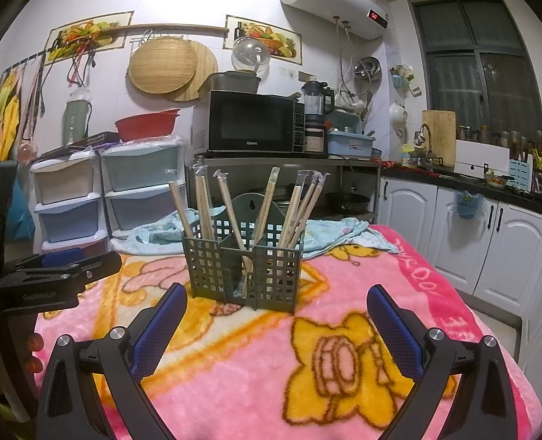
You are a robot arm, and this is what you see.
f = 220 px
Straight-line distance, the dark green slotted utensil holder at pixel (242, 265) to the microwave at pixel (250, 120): 0.727 metres.
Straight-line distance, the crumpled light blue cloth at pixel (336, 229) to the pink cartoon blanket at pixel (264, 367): 0.437 metres.
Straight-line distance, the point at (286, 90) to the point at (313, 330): 1.432 metres.
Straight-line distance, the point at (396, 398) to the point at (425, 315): 0.167 metres.
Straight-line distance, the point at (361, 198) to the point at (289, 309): 1.305 metres.
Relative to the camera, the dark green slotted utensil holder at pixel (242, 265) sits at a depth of 0.307 metres.
